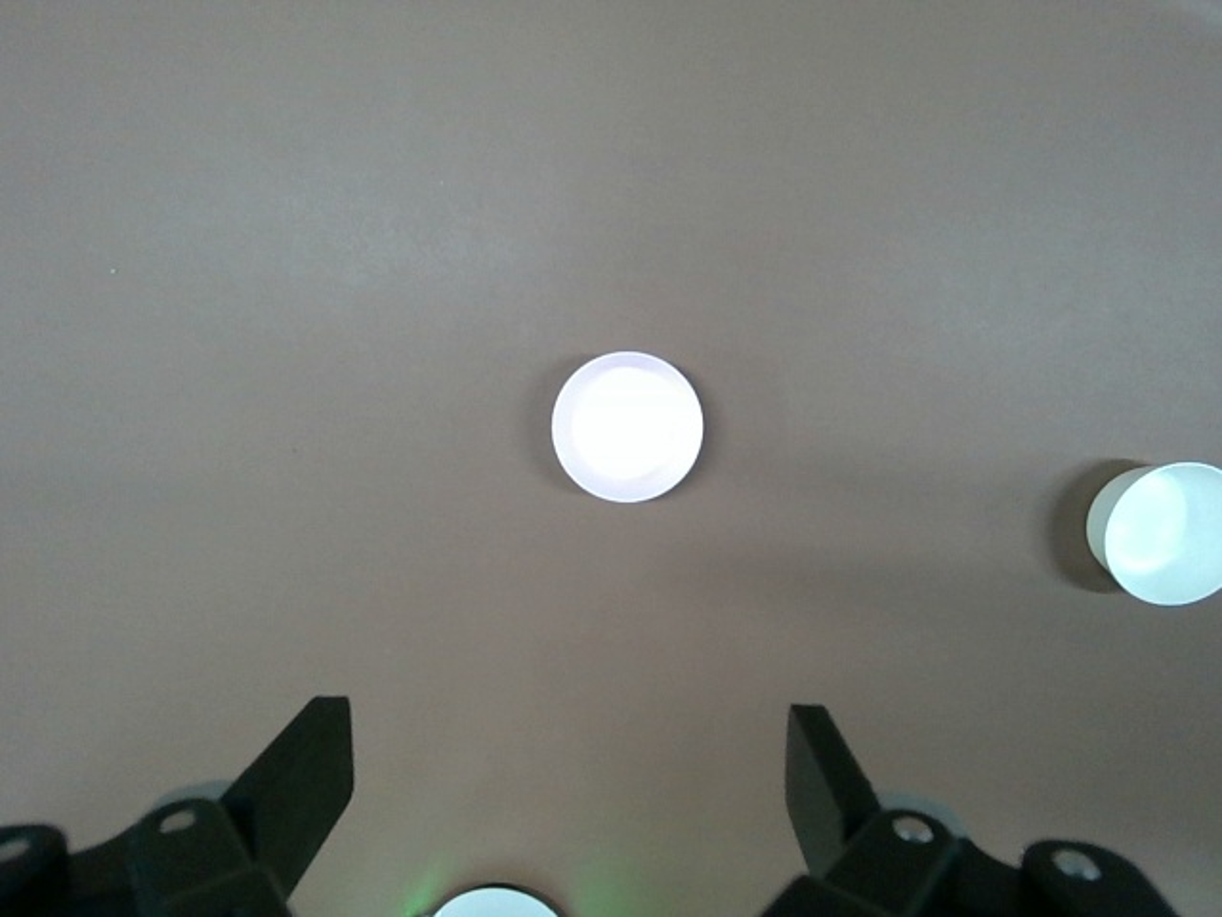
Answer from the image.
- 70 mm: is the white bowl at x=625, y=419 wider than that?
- yep
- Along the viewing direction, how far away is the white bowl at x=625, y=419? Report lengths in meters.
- 0.63 m
